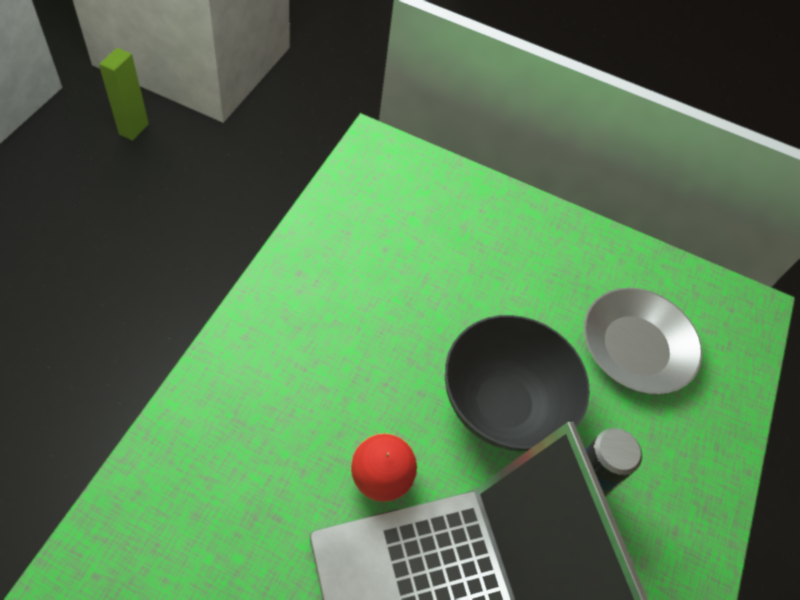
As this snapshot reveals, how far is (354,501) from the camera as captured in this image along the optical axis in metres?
0.88

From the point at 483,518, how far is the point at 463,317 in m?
0.28

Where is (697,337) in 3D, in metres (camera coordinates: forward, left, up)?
(1.027, -0.413, -0.052)

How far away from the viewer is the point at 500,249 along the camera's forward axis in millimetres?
1098

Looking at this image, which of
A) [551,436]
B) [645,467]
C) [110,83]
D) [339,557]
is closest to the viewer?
[551,436]

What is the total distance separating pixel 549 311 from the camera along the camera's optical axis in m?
1.05

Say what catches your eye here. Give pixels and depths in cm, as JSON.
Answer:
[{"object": "plate", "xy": [643, 340], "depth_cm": 103.7}]

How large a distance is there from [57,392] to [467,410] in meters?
1.31

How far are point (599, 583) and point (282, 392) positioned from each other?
0.44 meters

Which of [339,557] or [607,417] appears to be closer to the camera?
[339,557]

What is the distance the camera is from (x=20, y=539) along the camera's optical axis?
165.8 cm

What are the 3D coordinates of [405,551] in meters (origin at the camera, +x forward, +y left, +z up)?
(0.839, -0.006, -0.285)

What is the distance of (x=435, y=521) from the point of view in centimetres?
86.0

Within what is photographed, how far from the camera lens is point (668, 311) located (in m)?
1.05

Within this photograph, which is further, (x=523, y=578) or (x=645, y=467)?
(x=645, y=467)

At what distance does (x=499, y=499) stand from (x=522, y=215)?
1.538ft

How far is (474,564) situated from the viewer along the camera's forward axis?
2.753ft

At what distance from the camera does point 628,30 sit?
9.490 feet
